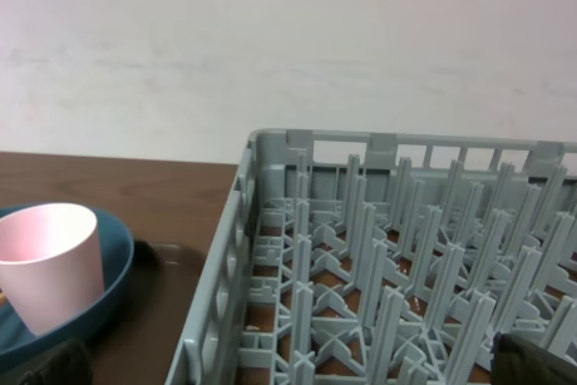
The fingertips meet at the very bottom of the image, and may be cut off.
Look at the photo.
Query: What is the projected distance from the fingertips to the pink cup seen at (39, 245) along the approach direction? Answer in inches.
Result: around 8.0 in
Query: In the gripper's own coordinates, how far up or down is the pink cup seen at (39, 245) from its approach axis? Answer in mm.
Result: 72 mm down
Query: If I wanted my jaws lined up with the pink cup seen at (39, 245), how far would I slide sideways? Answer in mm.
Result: 187 mm left
